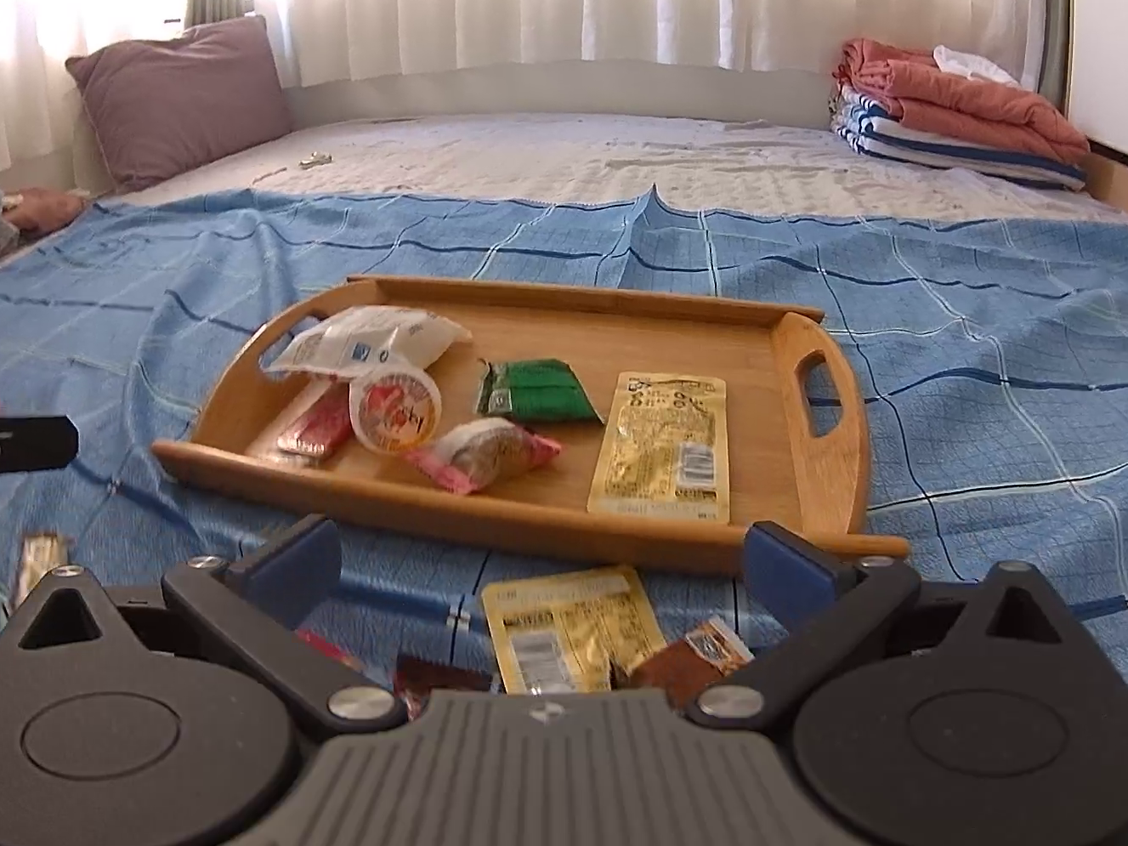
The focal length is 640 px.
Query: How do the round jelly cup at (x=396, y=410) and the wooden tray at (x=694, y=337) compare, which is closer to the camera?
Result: the round jelly cup
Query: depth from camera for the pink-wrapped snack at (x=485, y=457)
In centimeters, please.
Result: 28.3 cm
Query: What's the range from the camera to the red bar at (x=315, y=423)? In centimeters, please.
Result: 33.6 cm
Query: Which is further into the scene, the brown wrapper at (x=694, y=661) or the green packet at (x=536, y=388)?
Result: the green packet
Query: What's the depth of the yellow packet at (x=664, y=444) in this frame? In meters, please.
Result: 0.319 m
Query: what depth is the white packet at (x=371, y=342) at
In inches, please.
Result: 14.2 in
